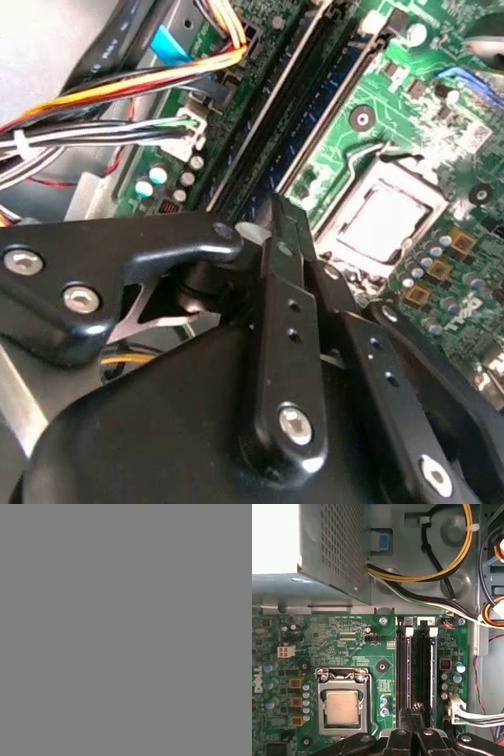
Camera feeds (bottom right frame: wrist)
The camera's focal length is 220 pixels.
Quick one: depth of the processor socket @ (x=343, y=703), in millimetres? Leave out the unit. 207
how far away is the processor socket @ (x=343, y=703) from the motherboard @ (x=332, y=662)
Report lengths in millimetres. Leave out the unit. 40
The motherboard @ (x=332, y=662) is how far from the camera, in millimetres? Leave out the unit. 212
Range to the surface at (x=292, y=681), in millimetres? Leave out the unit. 211
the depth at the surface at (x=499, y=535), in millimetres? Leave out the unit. 144
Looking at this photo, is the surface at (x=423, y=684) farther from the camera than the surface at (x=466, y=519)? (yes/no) Yes
